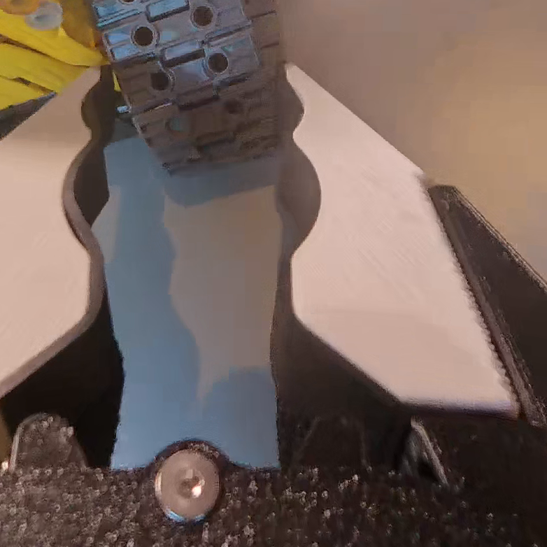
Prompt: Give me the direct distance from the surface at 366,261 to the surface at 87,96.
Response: About 0.068 metres

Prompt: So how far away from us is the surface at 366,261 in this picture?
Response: About 0.085 metres

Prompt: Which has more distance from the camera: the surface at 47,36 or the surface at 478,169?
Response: The surface at 478,169

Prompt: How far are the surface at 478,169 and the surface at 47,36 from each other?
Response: About 0.126 metres

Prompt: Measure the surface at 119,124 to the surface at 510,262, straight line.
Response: About 0.138 metres

